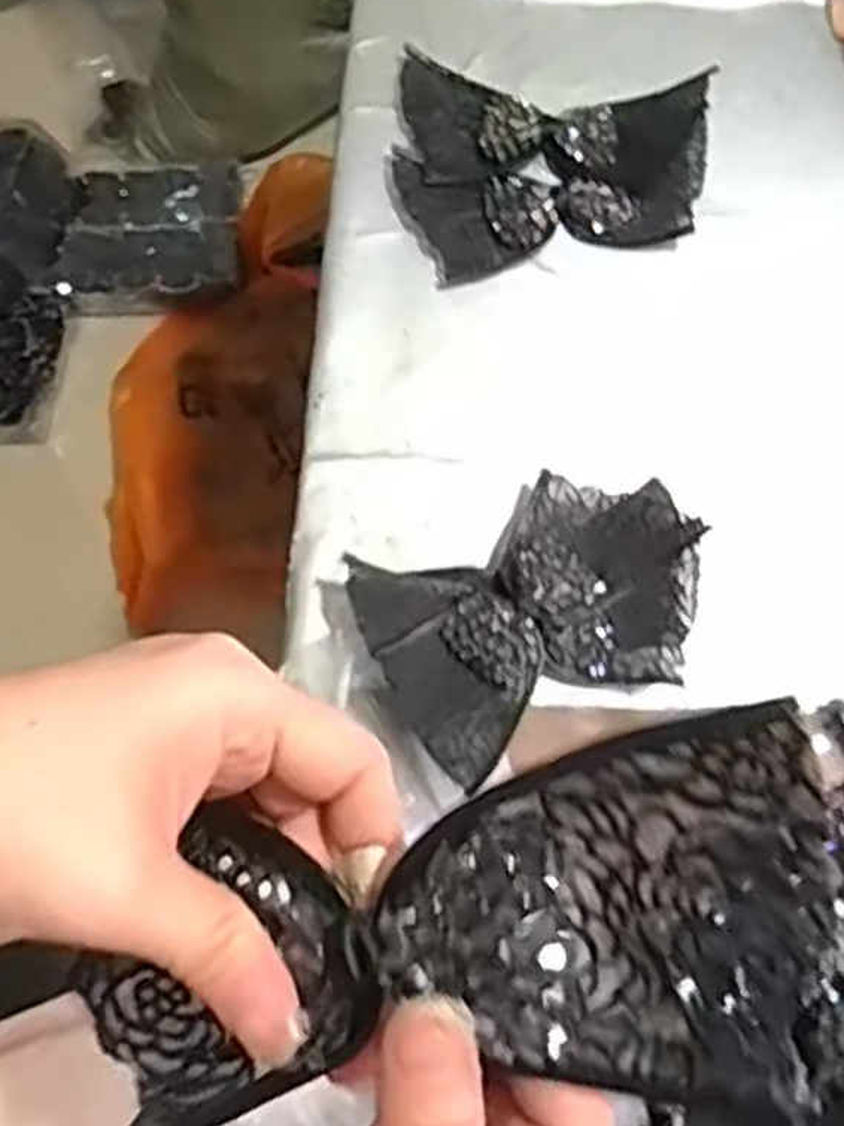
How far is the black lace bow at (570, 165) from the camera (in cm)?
72.6
